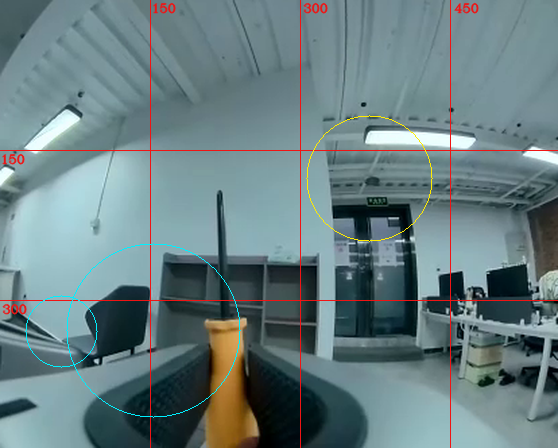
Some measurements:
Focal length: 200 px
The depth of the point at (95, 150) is 1.74 m.
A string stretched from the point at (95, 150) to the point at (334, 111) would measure 2.75 m.
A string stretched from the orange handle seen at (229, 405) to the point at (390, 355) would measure 3.79 m.
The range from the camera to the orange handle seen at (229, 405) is 0.08 m.
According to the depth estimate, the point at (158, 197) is 1.36 m from the camera.
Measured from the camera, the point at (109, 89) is 1.41 m away.
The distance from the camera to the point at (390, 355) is 2.76 m.
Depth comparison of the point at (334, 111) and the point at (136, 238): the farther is the point at (334, 111).
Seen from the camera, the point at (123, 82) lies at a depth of 1.41 m.
